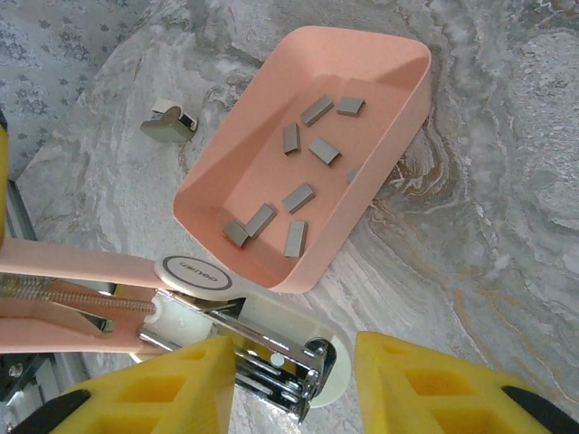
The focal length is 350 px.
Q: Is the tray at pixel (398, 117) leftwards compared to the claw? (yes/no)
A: No
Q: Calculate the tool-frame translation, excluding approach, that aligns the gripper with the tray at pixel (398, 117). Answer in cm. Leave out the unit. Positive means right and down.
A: 6.1, -3.7
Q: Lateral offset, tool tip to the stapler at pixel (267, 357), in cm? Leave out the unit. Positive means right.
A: -0.7
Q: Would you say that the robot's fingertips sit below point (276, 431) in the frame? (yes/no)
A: No
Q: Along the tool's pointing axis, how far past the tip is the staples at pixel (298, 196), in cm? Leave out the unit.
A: 17.2
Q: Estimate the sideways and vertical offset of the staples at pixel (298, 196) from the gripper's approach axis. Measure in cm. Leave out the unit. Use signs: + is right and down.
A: 0.6, 2.5
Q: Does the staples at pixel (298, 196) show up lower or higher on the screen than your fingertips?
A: Higher
